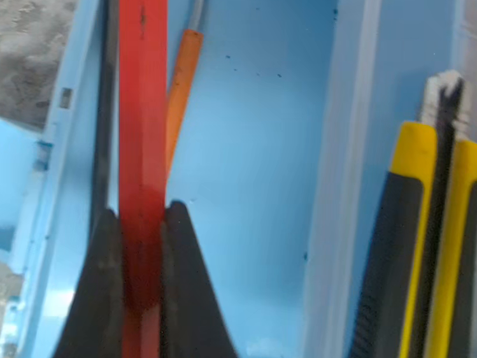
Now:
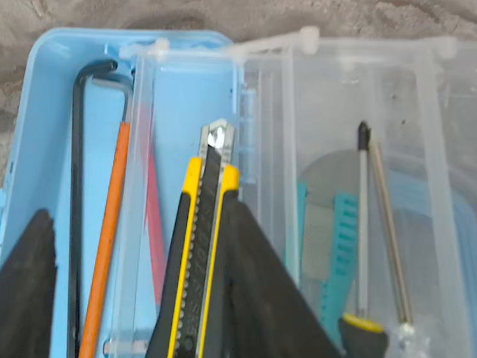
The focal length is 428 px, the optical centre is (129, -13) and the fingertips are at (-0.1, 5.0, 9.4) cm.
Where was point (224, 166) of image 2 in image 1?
[464, 142]
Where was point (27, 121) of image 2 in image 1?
[95, 16]
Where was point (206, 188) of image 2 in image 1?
[438, 173]
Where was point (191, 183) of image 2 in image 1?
[415, 162]
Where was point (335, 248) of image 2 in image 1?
out of view
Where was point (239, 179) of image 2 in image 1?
out of view
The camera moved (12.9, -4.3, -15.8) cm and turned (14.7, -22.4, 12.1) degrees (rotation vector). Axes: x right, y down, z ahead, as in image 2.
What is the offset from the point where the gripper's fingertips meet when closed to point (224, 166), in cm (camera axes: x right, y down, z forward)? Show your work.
Same point in image 1: (464, 142)
Lens distortion: small
Corrected for the turn = (464, 142) rotated by (-14.7, 22.4, -12.1) degrees = (1091, 277)
Shift in x = 1091 - 224 = 867 px
Pixels from centre = 1091 - 129 = 962 px
Depth = (focal length × move right - pixels from centre × move ahead) / shift = (428 × 12.9 - 962 × (-15.8)) / 867 = (5521.2 - (-15199.6)) / 867 = 20720.8 / 867 = 23.9 cm
Right of the camera ≈ 5.3 cm
Down from the camera ≈ 9.4 cm
From the fingertips = (right, down, depth) - fingertips = (5.3, 9.4, 23.9) - (-0.1, 5.0, 9.4) = (5.4, 4.4, 14.5) cm
Between the fingers? no
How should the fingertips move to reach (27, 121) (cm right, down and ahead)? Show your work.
Same point in image 1: (95, 16)
Lens distortion: small
Corrected for the turn = (95, 16) rotated by (-14.7, 22.4, -12.1) degrees = (290, 124)
Shift in x = 290 - 27 = 263 px
Pixels from centre = 290 - 129 = 161 px
Depth = (focal length × move right - pixels from centre × move ahead) / shift = (428 × 12.9 - 161 × (-15.8)) / 263 = (5521.2 - (-2543.8)) / 263 = 8065 / 263 = 30.7 cm
Right of the camera ≈ -7.3 cm
Down from the camera ≈ 9.0 cm
From the fingertips = (right, down, depth) - fingertips = (-7.3, 9.0, 30.7) - (-0.1, 5.0, 9.4) = (-7.2, 4.0, 21.3) cm
Between the fingers? no
